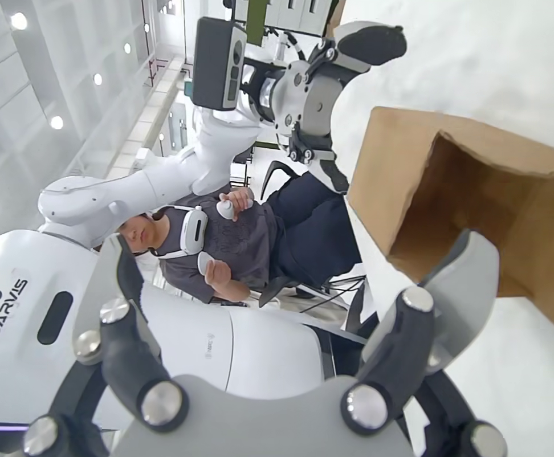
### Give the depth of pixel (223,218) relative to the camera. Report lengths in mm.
998mm

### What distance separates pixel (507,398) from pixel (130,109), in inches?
289.3in

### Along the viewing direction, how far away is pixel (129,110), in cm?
590.1cm

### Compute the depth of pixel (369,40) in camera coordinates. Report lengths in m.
0.194m

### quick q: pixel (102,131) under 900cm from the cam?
yes

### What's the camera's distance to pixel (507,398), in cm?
16.2cm

